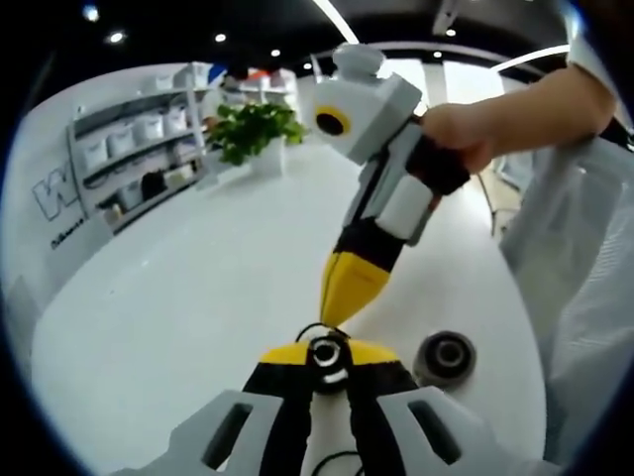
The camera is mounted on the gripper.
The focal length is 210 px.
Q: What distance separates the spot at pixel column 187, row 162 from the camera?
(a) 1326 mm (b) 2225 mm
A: (b)
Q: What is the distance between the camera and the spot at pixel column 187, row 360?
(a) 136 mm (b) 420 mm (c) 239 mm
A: (a)
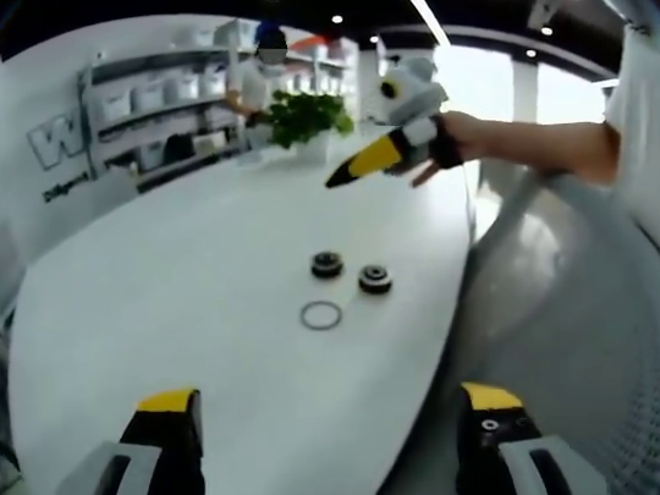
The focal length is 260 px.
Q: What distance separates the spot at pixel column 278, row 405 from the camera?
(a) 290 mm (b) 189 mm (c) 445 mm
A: (b)
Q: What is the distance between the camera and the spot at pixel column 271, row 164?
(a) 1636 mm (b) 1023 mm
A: (b)
